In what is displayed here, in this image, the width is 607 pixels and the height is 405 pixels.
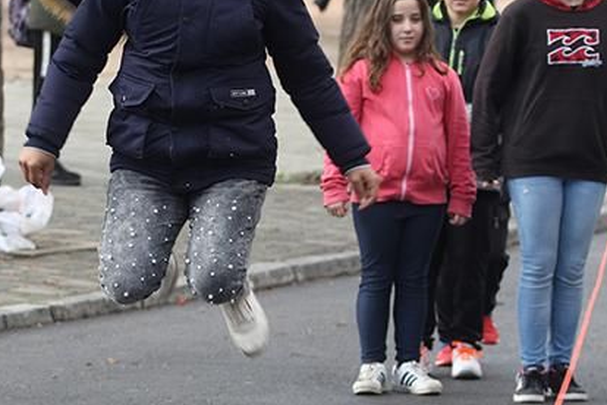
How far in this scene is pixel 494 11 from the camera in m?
10.5

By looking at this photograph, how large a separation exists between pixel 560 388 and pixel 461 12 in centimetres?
179

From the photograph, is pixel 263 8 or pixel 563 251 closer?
pixel 263 8

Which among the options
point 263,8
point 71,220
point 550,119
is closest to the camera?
point 263,8

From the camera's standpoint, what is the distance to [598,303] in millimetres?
12384

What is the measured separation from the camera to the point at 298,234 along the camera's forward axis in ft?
46.7

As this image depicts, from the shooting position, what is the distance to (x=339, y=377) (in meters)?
10.0

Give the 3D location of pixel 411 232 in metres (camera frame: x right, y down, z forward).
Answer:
(0.41, 0.12, 9.64)

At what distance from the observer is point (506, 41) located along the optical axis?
9.39 metres

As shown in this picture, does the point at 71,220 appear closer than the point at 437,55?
No

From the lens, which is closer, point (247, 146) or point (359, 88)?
point (247, 146)

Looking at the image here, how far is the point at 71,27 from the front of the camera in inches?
289

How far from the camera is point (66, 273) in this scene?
40.4ft

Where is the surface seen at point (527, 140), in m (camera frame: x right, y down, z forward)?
(0.83, -0.23, 9.39)

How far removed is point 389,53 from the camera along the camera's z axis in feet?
31.1

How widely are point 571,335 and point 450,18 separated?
169 centimetres

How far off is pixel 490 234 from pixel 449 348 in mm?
519

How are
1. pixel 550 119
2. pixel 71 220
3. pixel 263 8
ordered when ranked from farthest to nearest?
pixel 71 220 → pixel 550 119 → pixel 263 8

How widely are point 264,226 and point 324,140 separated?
713 cm

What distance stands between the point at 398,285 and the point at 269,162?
2.35m

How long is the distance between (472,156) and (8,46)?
20.5 m

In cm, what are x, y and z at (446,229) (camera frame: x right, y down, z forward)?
(59, 11, 1035)

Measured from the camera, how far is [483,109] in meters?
9.57
